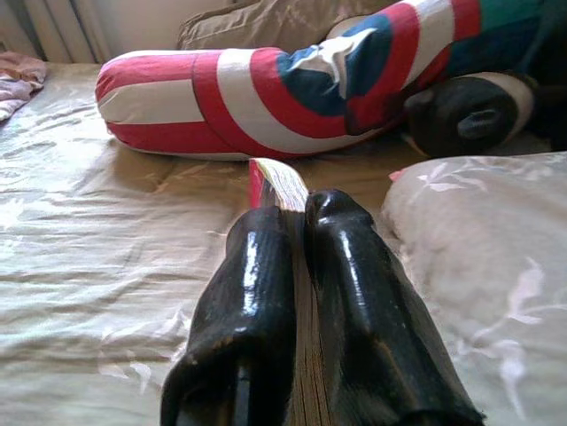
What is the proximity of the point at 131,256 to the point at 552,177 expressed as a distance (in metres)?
0.571

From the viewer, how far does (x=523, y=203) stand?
40.8 centimetres

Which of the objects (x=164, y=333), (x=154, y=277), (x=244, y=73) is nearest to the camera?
(x=164, y=333)

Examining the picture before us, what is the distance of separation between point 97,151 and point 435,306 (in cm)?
72.3

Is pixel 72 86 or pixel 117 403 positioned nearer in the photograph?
pixel 117 403

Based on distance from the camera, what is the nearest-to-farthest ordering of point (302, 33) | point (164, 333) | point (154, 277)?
point (164, 333)
point (154, 277)
point (302, 33)

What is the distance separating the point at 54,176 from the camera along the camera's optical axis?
0.688 m

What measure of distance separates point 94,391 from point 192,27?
1.101m

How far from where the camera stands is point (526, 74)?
2.259 feet

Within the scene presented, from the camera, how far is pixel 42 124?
878 mm

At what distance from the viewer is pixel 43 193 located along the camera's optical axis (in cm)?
64.2

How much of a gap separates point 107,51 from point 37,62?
244 mm

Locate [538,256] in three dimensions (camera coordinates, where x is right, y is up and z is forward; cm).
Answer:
(25.5, -4.6, 34.7)

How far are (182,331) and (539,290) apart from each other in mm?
363

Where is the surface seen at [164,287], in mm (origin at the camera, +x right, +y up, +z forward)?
(-152, -101, 458)

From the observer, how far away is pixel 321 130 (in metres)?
0.623

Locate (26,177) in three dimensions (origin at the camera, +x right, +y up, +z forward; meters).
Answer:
(-0.494, 0.062, 0.683)

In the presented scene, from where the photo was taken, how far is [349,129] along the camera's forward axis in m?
0.637

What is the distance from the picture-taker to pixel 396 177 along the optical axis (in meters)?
0.560

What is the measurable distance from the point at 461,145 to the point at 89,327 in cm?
59.1

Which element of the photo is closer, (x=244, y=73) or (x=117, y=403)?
(x=117, y=403)

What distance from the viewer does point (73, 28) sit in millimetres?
1265

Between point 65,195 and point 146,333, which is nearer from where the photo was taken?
point 146,333
